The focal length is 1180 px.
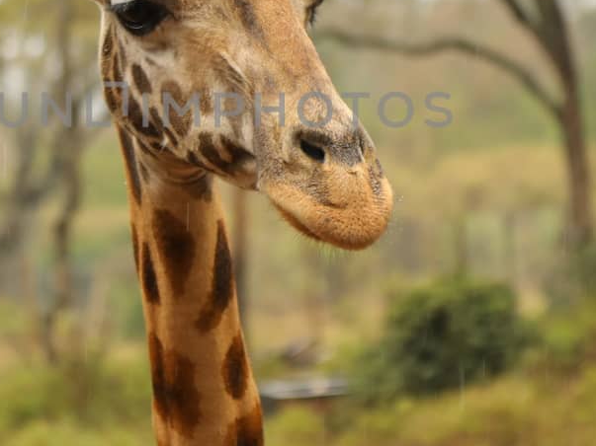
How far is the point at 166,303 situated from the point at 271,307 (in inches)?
1096

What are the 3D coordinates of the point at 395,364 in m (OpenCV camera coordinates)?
(0.85, 1.23, 10.64)

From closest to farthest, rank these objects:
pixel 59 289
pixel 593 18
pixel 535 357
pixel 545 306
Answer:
pixel 535 357
pixel 59 289
pixel 545 306
pixel 593 18

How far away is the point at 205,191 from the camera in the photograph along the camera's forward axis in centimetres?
277

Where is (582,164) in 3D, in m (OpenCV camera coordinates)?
(3.39, -0.72, 14.38)

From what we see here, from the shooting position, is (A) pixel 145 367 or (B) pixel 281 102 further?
(A) pixel 145 367

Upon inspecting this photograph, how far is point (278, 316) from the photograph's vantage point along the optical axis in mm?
28754

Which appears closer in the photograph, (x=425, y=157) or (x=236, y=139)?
(x=236, y=139)

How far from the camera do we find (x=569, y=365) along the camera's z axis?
1101 cm

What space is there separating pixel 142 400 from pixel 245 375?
28.2 ft

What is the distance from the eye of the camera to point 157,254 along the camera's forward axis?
280 cm

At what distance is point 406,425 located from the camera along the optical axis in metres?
9.28

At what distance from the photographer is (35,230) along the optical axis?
114 ft

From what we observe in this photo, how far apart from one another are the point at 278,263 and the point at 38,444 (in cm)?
2222

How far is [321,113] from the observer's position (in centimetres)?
211

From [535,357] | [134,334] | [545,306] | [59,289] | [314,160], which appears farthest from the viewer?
[134,334]

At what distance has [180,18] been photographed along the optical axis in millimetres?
2372

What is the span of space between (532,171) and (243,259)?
25.1 metres

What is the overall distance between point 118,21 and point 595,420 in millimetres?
7099

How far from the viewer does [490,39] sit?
33.2 meters

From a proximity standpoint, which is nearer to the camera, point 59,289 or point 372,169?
point 372,169

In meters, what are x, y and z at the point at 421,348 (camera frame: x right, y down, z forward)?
(1.08, 1.10, 10.72)

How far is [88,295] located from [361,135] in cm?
2831
